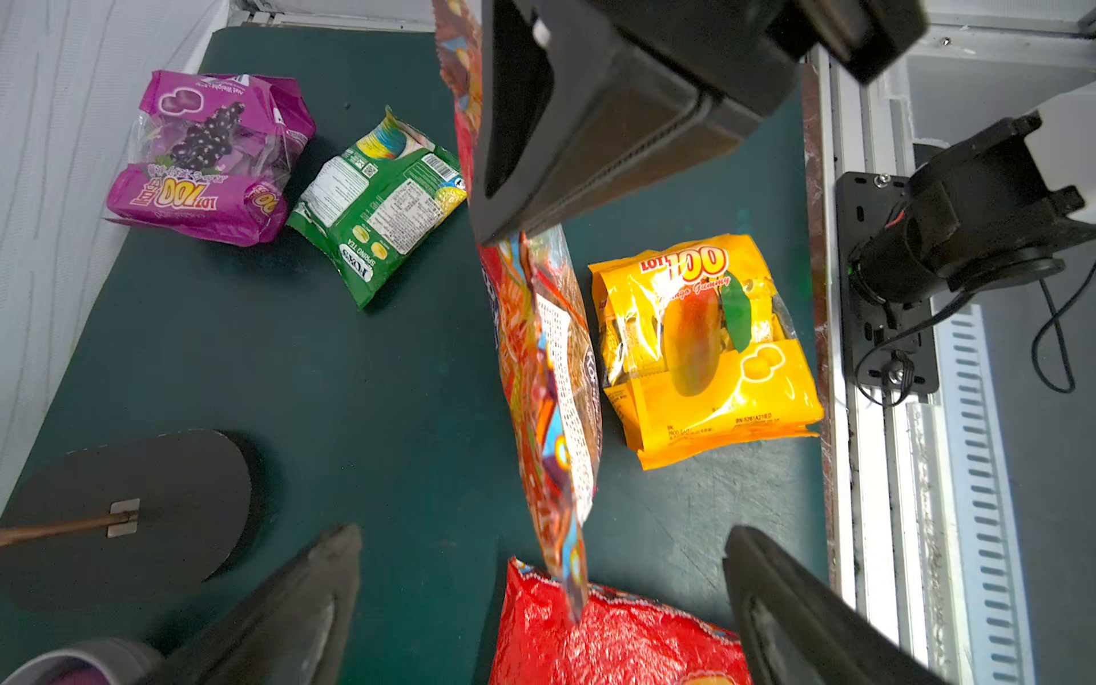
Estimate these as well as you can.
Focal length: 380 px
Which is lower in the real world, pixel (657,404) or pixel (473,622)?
Pixel (473,622).

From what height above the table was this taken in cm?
34.6 cm.

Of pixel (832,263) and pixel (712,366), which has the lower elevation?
Pixel (832,263).

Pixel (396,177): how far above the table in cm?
2.8 cm.

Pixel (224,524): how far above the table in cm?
1.7 cm.

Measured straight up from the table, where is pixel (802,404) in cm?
6.8 cm.

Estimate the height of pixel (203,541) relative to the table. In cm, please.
1.7 cm.

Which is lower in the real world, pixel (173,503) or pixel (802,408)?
Pixel (173,503).

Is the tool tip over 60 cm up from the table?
No.

